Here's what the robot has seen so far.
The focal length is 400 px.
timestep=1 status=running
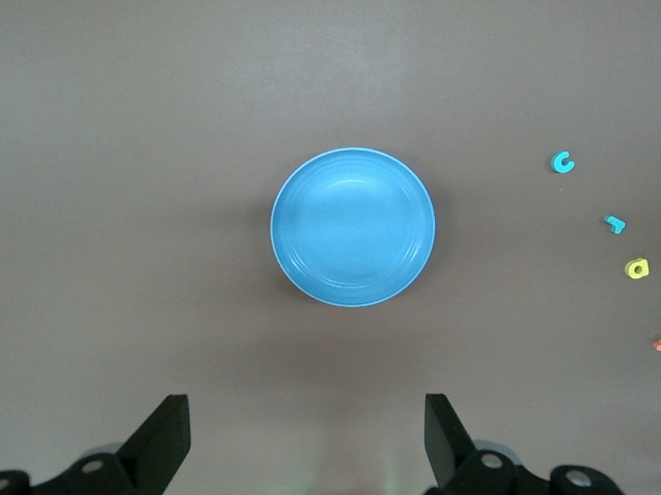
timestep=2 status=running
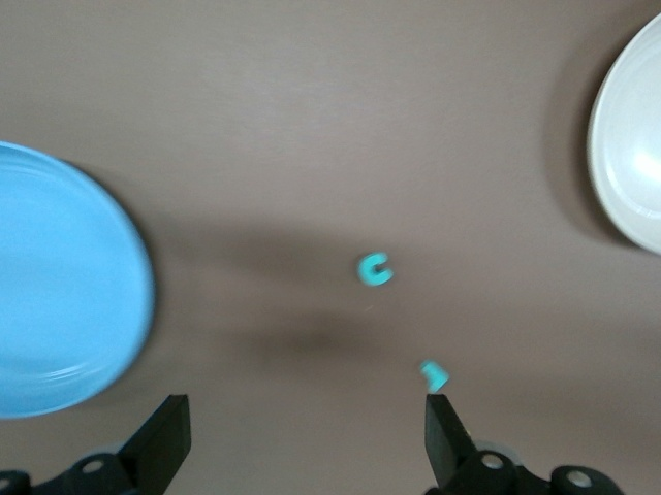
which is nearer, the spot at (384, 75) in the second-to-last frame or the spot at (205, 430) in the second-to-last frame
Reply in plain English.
The closer one is the spot at (384, 75) in the second-to-last frame.
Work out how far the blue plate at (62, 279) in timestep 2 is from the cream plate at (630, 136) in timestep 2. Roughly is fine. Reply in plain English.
Best guess: 0.46 metres.
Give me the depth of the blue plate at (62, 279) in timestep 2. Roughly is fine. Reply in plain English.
Looks like 0.30 metres.
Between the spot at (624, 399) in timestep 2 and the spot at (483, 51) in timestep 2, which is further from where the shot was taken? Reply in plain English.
the spot at (624, 399) in timestep 2
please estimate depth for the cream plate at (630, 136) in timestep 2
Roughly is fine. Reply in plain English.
0.32 metres.
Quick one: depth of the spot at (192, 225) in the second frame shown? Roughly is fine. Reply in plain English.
About 0.31 metres from the camera.
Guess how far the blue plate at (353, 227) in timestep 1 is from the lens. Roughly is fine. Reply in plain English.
The depth is 0.50 metres.
